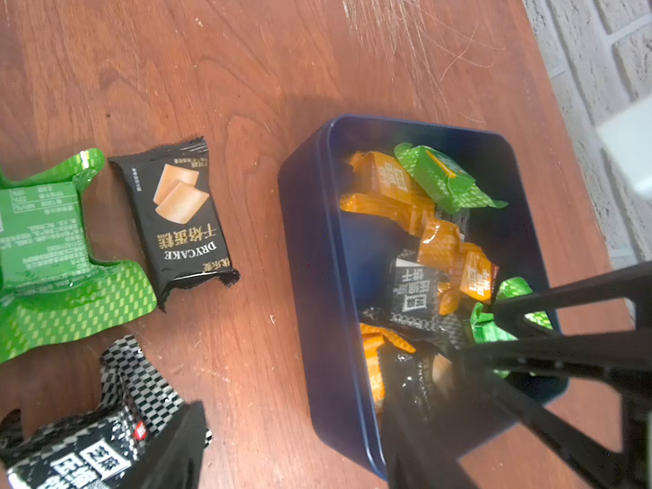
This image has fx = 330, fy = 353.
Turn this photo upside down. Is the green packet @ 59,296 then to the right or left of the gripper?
Right
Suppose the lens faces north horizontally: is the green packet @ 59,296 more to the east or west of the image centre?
West
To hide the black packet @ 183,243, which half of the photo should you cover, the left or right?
Left
